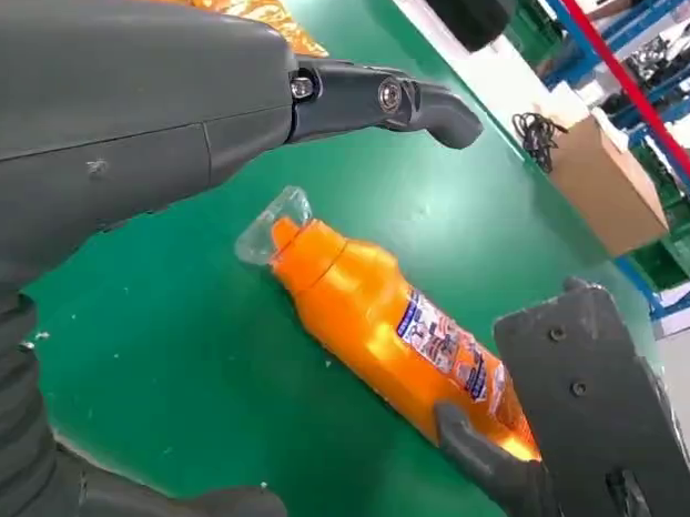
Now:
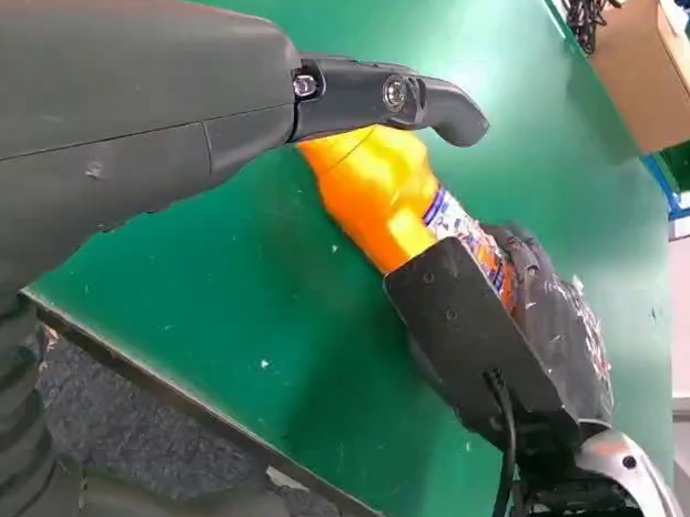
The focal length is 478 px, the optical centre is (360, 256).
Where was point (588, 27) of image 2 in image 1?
[543, 150]
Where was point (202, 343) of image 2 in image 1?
[191, 474]
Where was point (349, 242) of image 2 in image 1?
[335, 360]
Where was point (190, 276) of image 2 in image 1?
[180, 404]
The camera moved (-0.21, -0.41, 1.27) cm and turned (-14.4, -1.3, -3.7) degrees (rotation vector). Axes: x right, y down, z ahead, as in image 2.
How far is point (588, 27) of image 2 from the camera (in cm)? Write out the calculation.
In image 1: (543, 150)
Lens distortion: small
Corrected for the turn = (543, 150) rotated by (14.4, 1.3, 3.7) degrees = (584, 26)
Shift in x = 584 - 588 = -4 px, too small to triangulate
Depth by eye ≈ 76.0 cm
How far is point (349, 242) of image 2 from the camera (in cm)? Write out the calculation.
In image 1: (335, 360)
Lens distortion: small
Corrected for the turn = (335, 360) rotated by (14.4, 1.3, 3.7) degrees = (344, 237)
Shift in x = 344 - 349 = -5 px, too small to triangulate
Depth by eye ≈ 34.1 cm
